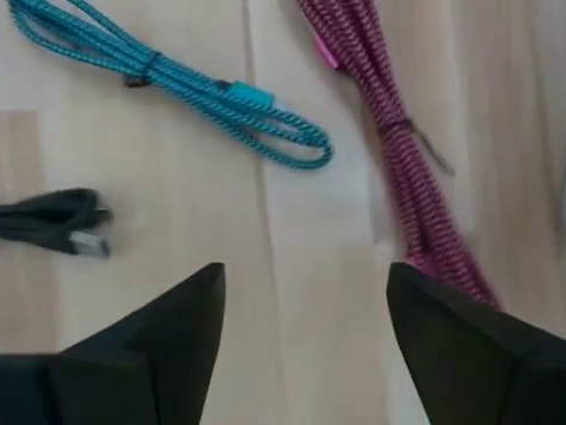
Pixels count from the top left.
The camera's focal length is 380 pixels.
(1) Tell me the distance from the viewpoint to pixel 287,390. (Unit: centimetres)
Solution: 16.3cm.
(2) How far away does pixel 309,242 sit from the point where this was shot, in centimetres?
Solution: Maybe 16.6cm.
(3) Judging by depth only, is pixel 296,32 nearer to the viewer than pixel 435,388? Reply YES or NO.
Solution: NO.
(4) distance from camera to pixel 45,33, in centimetres?
Solution: I'd estimate 16.4cm.
